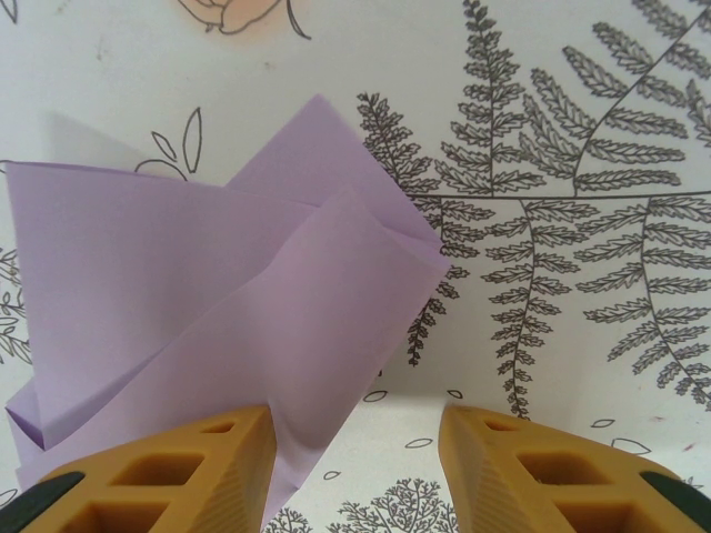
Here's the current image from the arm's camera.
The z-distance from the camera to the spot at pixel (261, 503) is 8.7 centimetres.
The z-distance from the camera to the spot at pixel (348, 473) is 9.7 centimetres.
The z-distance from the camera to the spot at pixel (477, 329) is 8.1 centimetres.
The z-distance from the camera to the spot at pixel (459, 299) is 7.9 centimetres.
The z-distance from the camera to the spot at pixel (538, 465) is 7.3 centimetres.
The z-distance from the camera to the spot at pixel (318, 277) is 7.3 centimetres.
